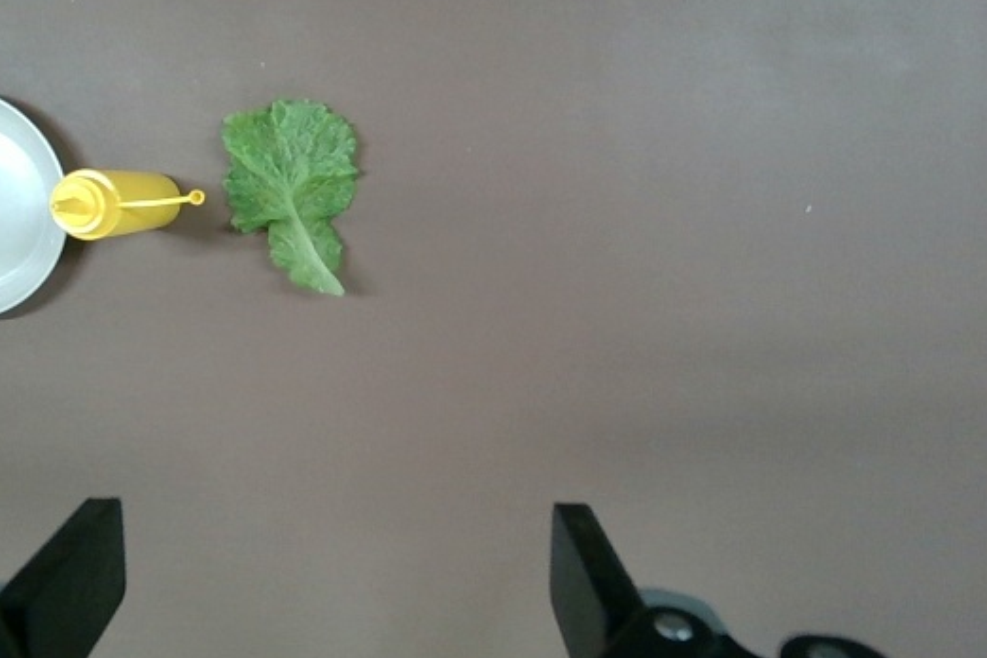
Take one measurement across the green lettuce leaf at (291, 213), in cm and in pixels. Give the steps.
Physical span ≈ 15.4 cm
Edges: (288, 98), (294, 282)
Span in the image = √((294 - 288)² + (282 - 98)²) = 184 px
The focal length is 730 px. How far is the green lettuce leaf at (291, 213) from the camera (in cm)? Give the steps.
Distance from the camera = focal length × physical span / span in the image = 730 × 15.4 / 184 = 61.1 cm
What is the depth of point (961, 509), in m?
0.648
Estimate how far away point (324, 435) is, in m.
0.654
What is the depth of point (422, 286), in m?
0.637
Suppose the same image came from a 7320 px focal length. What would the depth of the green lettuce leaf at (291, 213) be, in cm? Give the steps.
Distance from the camera = focal length × physical span / span in the image = 7320 × 15.4 / 184 = 612.7 cm
